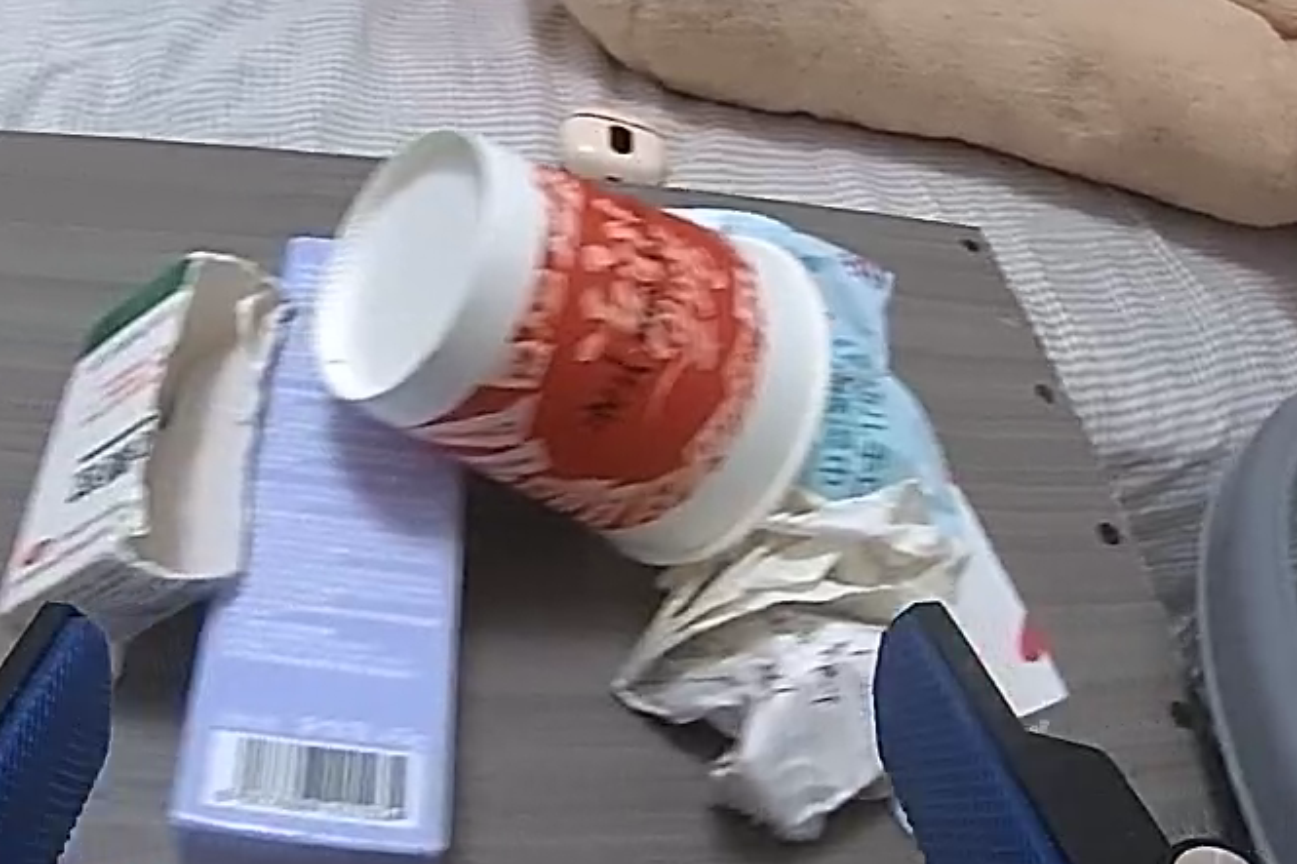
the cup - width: 2.2 inches
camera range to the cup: 8.0 inches
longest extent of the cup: 3.9 inches
